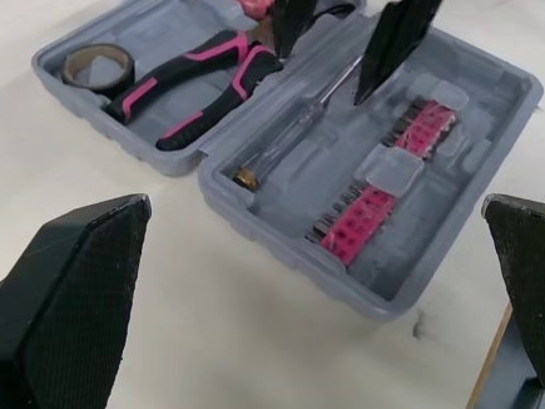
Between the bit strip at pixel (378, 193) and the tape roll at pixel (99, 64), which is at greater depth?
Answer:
The tape roll is more distant.
